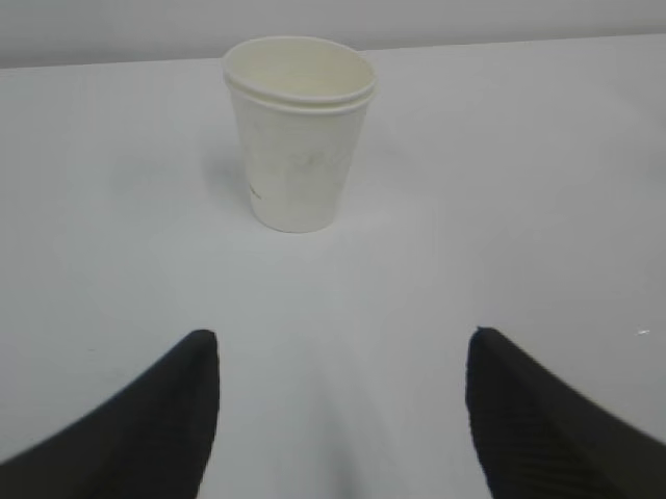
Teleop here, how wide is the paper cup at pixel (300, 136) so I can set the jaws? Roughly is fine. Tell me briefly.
The breadth of the paper cup at pixel (300, 136) is about 6cm.

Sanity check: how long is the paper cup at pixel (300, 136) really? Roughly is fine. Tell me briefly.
The overall length of the paper cup at pixel (300, 136) works out to 11cm.

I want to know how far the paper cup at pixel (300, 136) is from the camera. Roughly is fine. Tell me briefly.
Along the camera's viewing axis, the paper cup at pixel (300, 136) is 24cm out.

